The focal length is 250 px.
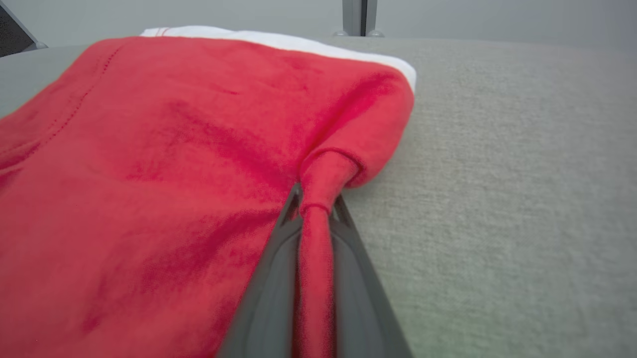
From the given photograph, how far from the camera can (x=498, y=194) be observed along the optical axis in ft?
0.338

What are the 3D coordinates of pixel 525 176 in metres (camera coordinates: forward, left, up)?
(0.107, -0.095, -0.001)

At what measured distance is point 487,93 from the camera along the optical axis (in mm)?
147

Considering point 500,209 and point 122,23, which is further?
point 122,23

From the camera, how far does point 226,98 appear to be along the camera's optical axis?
0.123 m

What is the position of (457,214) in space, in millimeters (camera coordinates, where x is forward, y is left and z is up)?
(99, -58, -16)

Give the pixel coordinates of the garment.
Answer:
[149, 149]

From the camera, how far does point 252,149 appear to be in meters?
0.110

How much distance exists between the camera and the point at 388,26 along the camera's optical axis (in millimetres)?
451

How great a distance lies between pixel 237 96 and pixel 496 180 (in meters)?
0.130

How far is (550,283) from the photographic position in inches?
3.20

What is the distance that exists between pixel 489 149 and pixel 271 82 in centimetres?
11.6

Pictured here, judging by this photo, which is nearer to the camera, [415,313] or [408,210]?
[415,313]

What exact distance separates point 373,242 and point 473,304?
1.50 inches

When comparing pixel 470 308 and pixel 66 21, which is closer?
pixel 470 308

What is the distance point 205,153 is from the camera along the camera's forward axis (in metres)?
0.112

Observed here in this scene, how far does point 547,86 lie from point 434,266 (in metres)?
0.152

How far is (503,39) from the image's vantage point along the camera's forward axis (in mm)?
414
